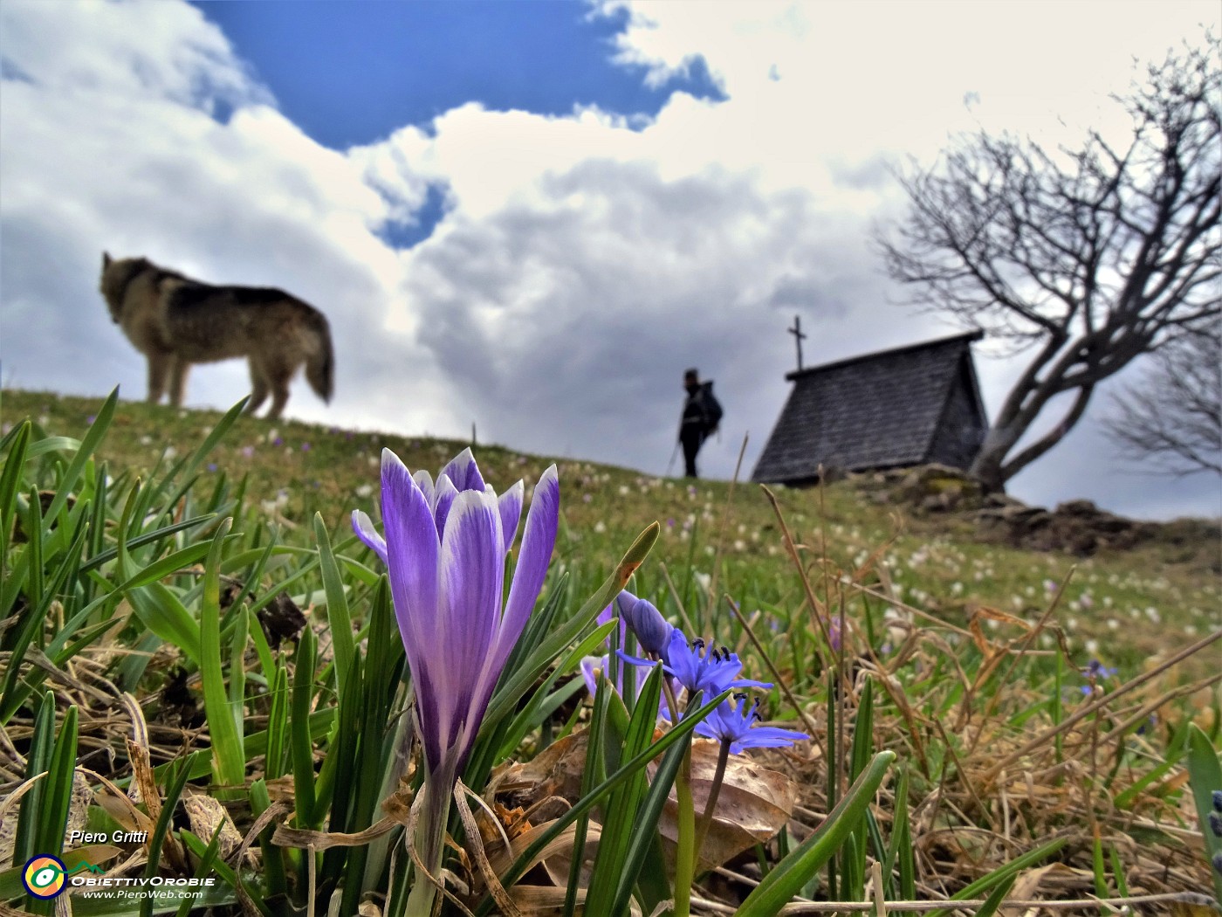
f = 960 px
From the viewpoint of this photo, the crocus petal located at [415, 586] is 12.4 centimeters away.
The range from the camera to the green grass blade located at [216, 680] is 17.8 centimeters.
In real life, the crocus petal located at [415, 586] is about 4.0 centimeters long.
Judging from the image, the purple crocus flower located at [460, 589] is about 4.2 centimeters long.
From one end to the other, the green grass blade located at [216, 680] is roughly 5.1 centimeters.
